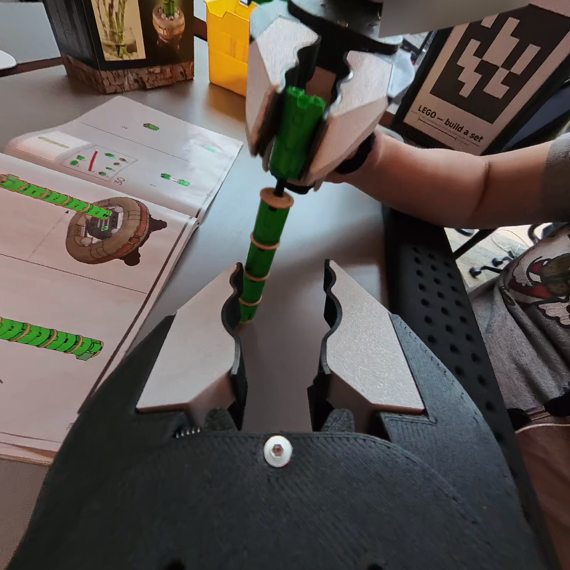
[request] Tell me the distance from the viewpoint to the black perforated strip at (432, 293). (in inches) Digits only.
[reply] 10.2
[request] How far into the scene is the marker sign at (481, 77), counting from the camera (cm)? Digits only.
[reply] 47.9
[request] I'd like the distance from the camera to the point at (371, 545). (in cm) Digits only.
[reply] 3.9
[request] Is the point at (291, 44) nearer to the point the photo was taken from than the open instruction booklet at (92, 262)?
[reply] yes
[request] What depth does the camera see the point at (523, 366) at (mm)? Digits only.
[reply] 234
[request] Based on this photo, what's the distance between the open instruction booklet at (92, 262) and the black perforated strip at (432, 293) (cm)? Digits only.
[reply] 31.4
